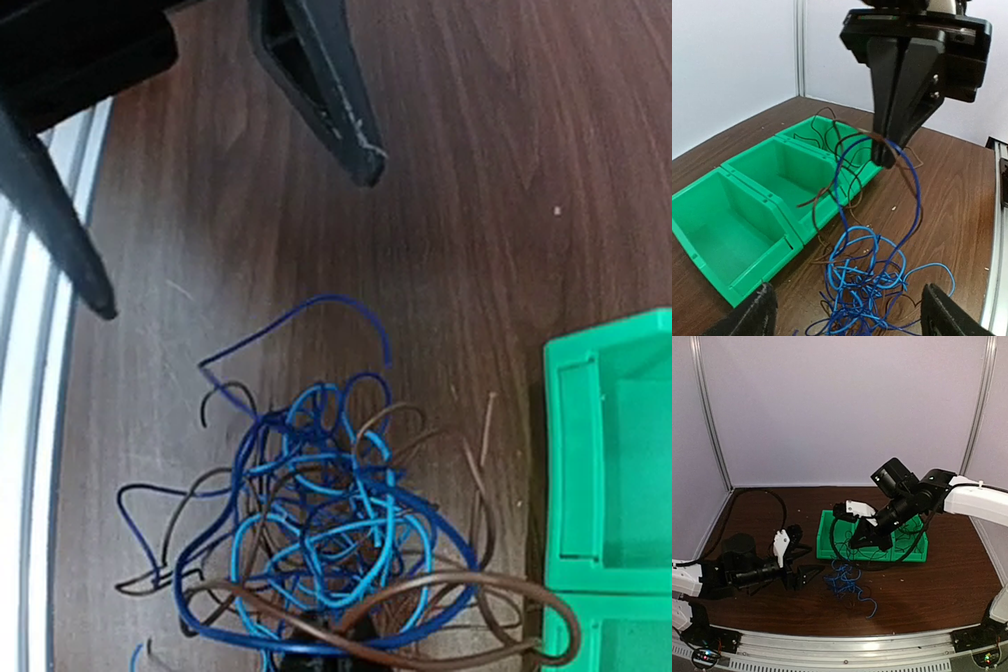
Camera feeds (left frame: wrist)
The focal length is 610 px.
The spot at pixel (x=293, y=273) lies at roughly 13.2 in from the camera.
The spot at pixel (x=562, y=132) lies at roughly 14.2 in from the camera.
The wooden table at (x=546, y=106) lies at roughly 14.5 in from the camera.
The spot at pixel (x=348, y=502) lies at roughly 11.4 in from the camera.
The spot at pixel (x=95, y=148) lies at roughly 14.5 in from the camera.
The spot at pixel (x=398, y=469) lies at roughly 11.8 in from the camera.
